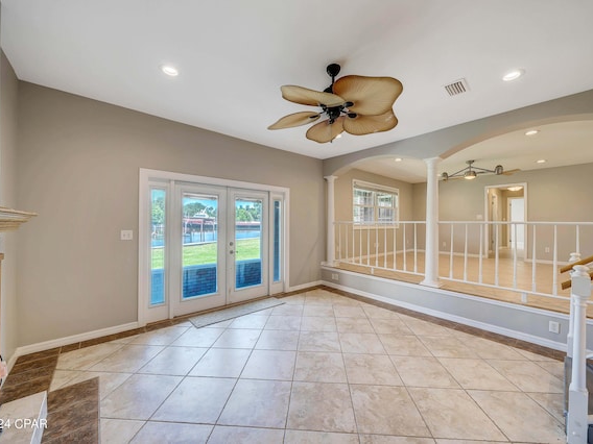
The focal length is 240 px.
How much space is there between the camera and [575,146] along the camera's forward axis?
421 cm

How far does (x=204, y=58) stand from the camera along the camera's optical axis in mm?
2096

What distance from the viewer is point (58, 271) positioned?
8.81 ft

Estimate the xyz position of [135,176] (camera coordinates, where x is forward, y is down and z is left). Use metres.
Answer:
(3.11, -0.57, 2.01)

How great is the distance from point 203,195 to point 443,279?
411cm

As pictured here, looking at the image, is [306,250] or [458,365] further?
[306,250]

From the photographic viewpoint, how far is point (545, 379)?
1959 mm

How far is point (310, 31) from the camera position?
1.73 meters

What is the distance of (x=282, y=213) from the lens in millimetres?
4623

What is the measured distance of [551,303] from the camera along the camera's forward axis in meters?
2.67

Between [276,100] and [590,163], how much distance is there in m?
7.60

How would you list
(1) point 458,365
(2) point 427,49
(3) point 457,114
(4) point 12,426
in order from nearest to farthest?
(4) point 12,426
(2) point 427,49
(1) point 458,365
(3) point 457,114

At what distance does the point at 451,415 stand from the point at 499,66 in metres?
2.84

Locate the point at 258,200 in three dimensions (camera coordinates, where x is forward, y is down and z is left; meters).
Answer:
(4.34, -0.39, 0.67)

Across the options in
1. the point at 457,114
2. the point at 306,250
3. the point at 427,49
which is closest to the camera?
the point at 427,49

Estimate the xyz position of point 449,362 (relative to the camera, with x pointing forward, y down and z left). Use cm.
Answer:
(227, 137, -150)

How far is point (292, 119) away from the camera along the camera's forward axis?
83.3 inches

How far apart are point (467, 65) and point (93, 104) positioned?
390cm

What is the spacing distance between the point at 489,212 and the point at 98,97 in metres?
9.12

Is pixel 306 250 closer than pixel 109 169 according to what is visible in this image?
No

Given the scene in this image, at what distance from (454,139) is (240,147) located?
322cm

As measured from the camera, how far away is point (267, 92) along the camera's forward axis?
8.46 feet
